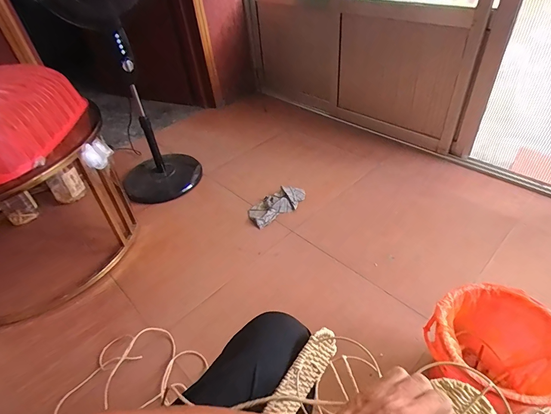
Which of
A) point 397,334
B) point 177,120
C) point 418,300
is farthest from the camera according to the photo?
point 177,120

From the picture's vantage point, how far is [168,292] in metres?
1.134

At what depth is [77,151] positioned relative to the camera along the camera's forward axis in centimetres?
100.1

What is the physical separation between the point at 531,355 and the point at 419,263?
0.430 meters

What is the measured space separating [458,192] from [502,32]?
1.951 feet

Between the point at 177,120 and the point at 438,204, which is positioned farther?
the point at 177,120

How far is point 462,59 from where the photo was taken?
4.323 feet

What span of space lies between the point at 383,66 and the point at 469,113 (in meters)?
0.446

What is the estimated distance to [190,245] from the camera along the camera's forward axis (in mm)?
1312

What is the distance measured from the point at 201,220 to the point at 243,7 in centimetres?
139.6

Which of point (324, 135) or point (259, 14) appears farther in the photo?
point (259, 14)

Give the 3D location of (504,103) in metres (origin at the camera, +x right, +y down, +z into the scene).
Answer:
(1.257, -0.566, 1.857)

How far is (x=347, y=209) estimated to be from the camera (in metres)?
1.384

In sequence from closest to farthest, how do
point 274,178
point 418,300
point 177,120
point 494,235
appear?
point 418,300
point 494,235
point 274,178
point 177,120

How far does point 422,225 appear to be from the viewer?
50.39 inches

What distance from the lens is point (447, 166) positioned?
5.061 ft

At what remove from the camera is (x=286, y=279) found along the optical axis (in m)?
1.142

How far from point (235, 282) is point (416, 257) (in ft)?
2.062

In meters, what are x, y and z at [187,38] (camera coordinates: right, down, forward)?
(-0.538, -1.034, 2.076)

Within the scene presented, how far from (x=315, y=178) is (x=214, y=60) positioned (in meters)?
1.090

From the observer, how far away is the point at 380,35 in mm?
1517

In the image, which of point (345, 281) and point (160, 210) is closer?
point (345, 281)

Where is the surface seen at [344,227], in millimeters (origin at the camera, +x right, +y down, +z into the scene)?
(269, 79, 1313)
